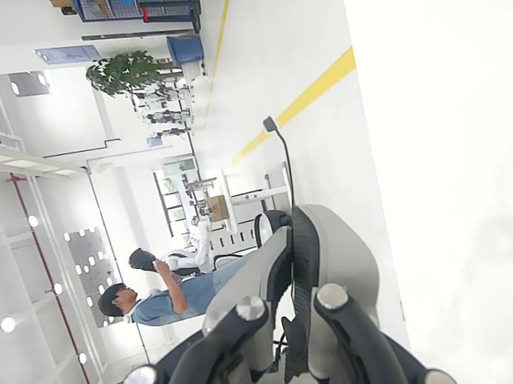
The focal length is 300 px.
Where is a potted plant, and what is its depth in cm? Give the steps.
Location: (113, 76)
Edges: (90, 82), (157, 62)
Size in the image = sqrt((157 - 90)^2 + (82 - 62)^2) = 70 px
Actual size: about 113.1 cm
Depth = focal length * actual size / size in the image = 300 * 113.1 / 70 = 484.7 cm
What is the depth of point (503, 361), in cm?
27.4
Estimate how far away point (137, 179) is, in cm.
633.9
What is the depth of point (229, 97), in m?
3.986
